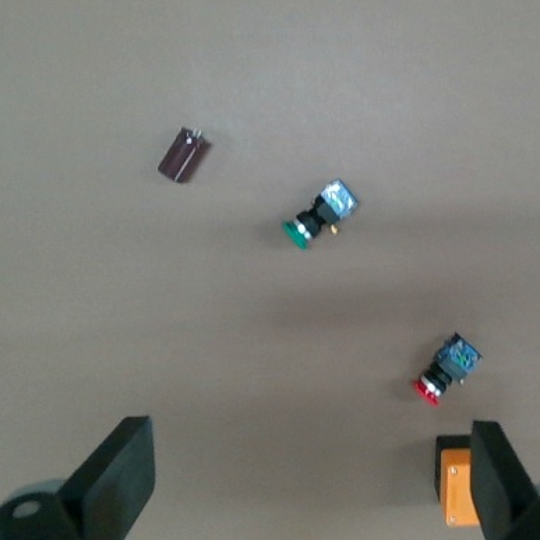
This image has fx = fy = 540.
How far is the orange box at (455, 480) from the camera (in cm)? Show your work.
Actual size: about 8.2 cm
Edge pixels: (451, 448), (461, 526)
Size in pixels = sqrt((461 - 451)^2 + (526 - 448)^2) = 79 px
Distance from the camera = focal length * actual size / size in pixels = 540 * 8.2 / 79 = 56.1 cm
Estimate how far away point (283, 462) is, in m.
0.62
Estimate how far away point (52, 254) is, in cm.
57.4
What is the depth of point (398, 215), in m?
0.58
